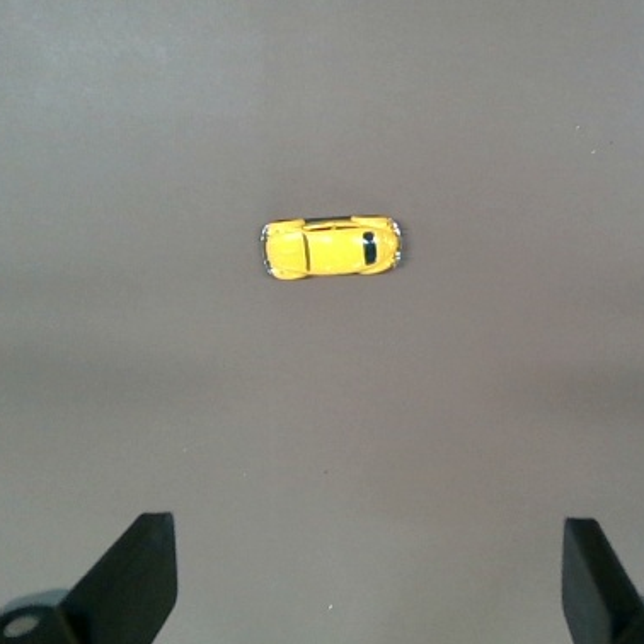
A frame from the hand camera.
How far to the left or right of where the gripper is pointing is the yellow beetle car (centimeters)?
left by 4.9 cm
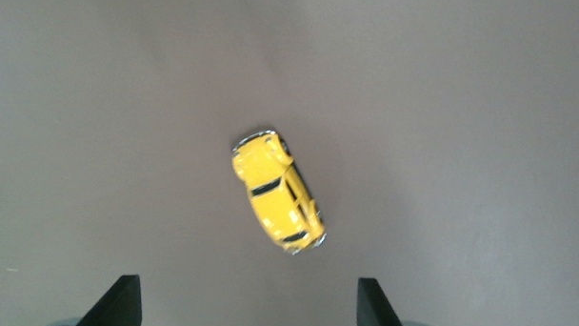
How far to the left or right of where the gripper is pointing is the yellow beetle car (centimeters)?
right by 2.0 cm
